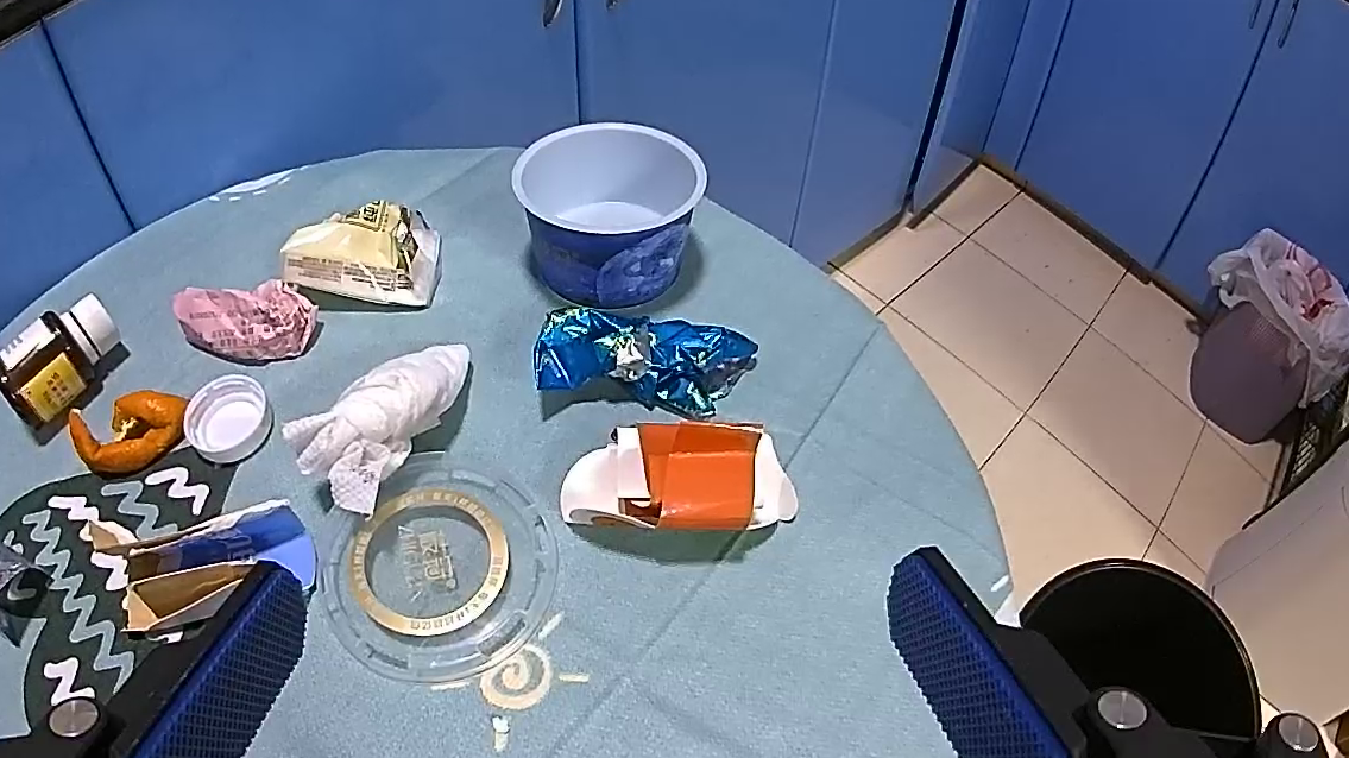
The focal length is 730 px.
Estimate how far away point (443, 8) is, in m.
0.468
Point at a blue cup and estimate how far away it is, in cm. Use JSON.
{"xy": [610, 231], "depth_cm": 29.4}
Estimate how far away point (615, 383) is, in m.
0.305
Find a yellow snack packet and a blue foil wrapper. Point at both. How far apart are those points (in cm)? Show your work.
Yellow snack packet: at (363, 257), depth ≈ 32.6 cm
Blue foil wrapper: at (642, 355), depth ≈ 28.2 cm
Gap in the image plane ≈ 13.4 cm
Depth gap = 32.6 - 28.2 = 4.4 cm
Total distance = sqrt(gap in the image plane^2 + depth gap^2) = sqrt(13.4^2 + 4.4^2) = 14.1 cm
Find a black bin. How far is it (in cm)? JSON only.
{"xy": [1147, 664], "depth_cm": 39.5}
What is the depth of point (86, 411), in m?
0.300
